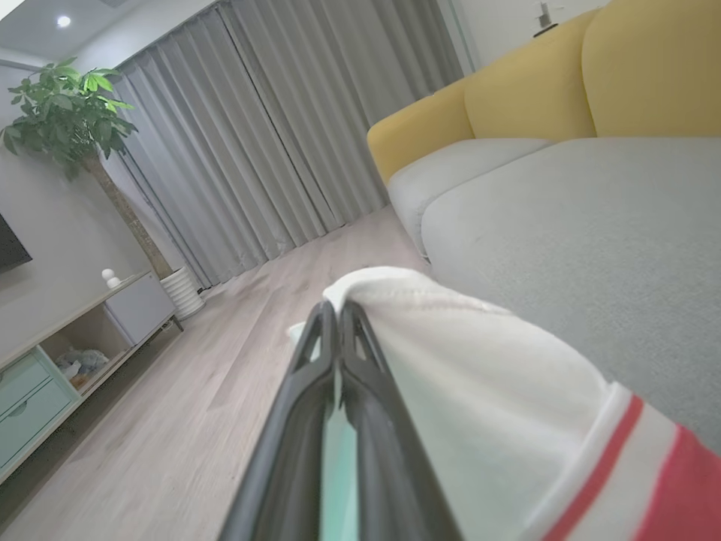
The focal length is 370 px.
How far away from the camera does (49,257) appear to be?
2088 mm

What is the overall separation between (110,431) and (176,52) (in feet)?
9.48

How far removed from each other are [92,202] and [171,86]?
3.858 ft

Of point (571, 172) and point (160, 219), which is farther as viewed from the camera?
point (160, 219)

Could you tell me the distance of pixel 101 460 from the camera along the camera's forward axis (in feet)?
4.28

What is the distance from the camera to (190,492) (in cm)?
95.0

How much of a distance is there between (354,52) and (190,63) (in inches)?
53.01

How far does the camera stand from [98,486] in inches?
45.69

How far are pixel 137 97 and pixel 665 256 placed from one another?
3711 mm

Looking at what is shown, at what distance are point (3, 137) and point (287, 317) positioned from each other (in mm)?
2103

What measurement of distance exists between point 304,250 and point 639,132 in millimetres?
2475

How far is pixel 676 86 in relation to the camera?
82.7 cm

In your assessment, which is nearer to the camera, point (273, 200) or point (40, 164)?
point (40, 164)

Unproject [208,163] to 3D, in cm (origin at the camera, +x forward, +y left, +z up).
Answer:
(319.1, 134.2, 94.6)

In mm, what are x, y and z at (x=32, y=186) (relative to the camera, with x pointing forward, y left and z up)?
(2175, 2088, 540)

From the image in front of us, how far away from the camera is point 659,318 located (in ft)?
1.19

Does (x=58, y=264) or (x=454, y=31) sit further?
(x=454, y=31)

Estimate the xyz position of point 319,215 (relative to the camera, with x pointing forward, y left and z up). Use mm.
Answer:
(3375, 379, 505)

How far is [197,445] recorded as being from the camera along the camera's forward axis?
1.15 m

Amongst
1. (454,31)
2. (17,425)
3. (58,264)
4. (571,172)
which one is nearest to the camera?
(571,172)

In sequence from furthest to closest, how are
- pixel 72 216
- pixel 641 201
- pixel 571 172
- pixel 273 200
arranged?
pixel 273 200, pixel 72 216, pixel 571 172, pixel 641 201

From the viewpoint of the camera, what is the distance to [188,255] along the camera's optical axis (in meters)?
3.42

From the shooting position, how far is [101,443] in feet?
4.77
